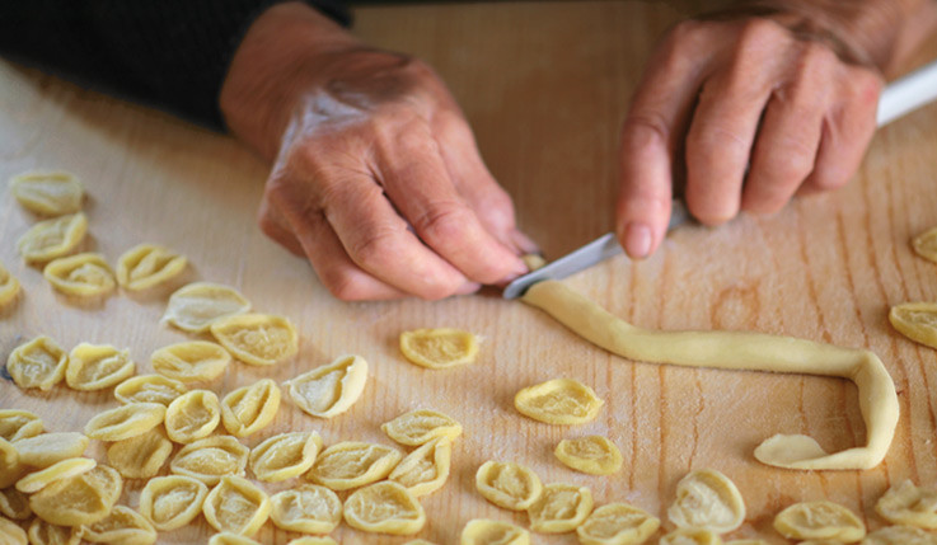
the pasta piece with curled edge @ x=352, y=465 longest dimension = 29 millimetres
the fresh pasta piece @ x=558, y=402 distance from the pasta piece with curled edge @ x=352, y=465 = 68 millimetres
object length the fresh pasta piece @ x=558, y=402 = 28 millimetres
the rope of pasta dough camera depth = 461 millimetres
